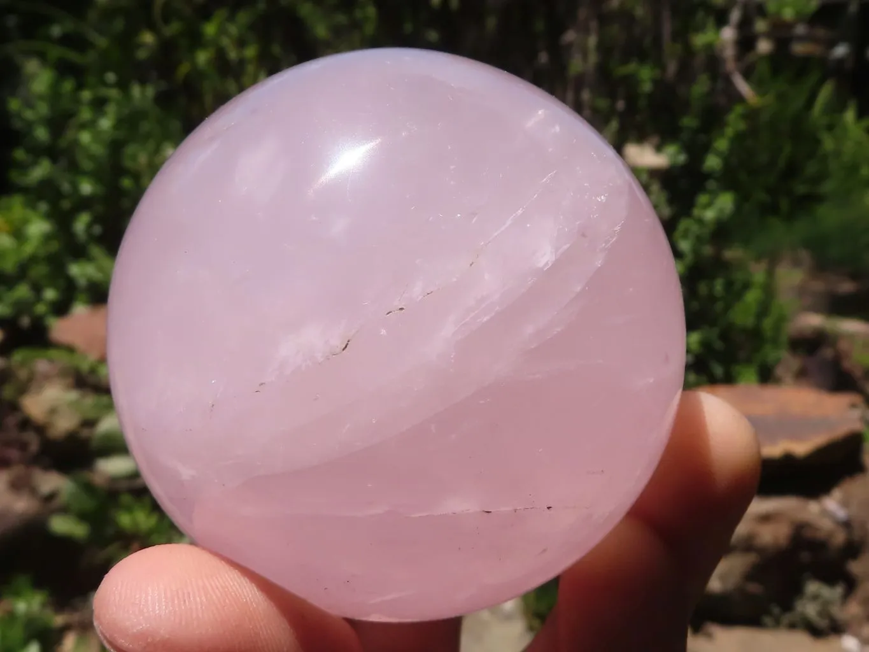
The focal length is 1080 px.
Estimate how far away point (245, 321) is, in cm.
12.0
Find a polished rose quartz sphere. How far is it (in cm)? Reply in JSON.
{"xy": [395, 335], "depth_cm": 11.9}
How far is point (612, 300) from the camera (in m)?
0.124
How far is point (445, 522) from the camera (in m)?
0.121
